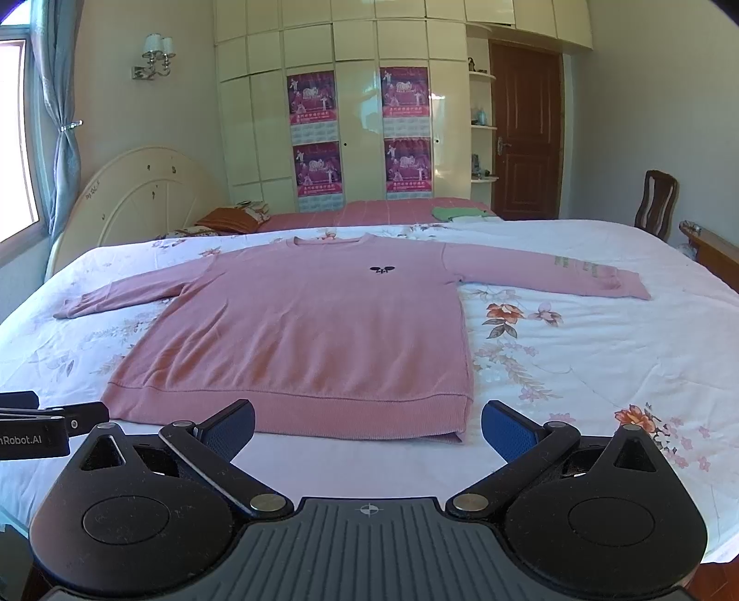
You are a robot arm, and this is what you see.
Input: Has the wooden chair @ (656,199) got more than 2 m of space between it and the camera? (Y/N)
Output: N
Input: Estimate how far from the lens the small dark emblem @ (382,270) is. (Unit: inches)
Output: roughly 21.2 in
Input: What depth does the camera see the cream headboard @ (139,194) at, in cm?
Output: roughly 142.4 cm
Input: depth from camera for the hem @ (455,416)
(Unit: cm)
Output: roughly 27.2 cm
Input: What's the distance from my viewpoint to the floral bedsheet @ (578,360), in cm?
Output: roughly 32.1 cm
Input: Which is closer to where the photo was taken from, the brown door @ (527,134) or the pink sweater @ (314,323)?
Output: the pink sweater
